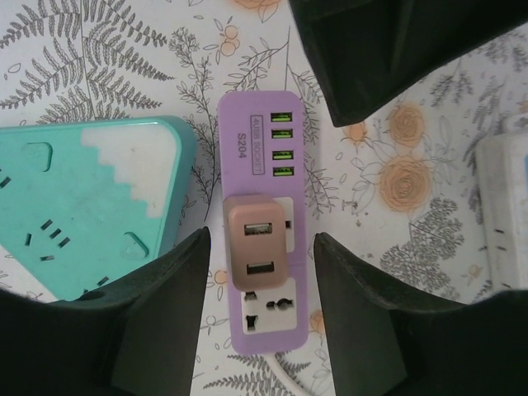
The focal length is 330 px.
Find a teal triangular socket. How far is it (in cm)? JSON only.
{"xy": [83, 207], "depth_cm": 16.7}
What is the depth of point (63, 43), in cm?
19.3
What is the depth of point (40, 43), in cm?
19.1
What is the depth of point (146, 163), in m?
0.162
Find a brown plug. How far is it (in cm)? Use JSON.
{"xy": [257, 246], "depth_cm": 14.4}
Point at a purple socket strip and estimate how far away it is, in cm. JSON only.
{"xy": [257, 148], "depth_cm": 18.6}
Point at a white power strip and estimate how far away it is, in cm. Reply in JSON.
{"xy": [503, 207], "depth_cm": 22.2}
